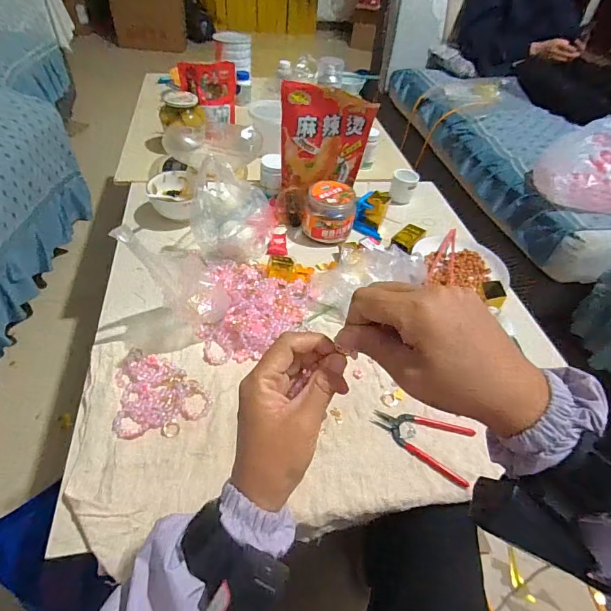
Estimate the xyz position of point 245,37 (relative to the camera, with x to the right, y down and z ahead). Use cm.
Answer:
(-20.5, -90.9, 133.7)

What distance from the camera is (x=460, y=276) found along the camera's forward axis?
794 mm

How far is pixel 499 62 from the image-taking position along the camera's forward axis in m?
1.810

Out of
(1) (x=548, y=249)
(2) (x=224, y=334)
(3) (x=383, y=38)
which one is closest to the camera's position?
(2) (x=224, y=334)

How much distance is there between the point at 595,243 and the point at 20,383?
169.3 centimetres

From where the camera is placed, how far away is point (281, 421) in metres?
0.276

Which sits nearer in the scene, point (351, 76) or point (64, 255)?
point (351, 76)

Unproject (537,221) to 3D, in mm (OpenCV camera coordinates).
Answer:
(712, -258, 1207)

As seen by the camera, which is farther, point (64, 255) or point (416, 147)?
point (416, 147)

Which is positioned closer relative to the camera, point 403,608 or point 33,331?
point 403,608

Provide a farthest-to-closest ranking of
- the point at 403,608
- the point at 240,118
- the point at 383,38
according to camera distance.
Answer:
the point at 383,38
the point at 240,118
the point at 403,608

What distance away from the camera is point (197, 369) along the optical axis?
60.7 cm

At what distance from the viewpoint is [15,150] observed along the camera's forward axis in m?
1.212

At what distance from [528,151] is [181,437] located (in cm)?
147.8

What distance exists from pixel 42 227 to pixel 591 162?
5.593ft

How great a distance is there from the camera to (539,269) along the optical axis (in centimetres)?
123.4

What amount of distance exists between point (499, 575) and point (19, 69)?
7.529 ft

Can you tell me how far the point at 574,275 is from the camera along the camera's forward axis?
1147 millimetres

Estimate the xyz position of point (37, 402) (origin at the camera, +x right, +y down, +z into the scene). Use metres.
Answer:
(-0.762, 0.276, 1.121)

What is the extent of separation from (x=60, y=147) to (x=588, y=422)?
70.50 inches

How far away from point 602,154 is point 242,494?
1377 millimetres

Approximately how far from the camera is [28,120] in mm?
1311

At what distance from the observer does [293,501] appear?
19.57 inches
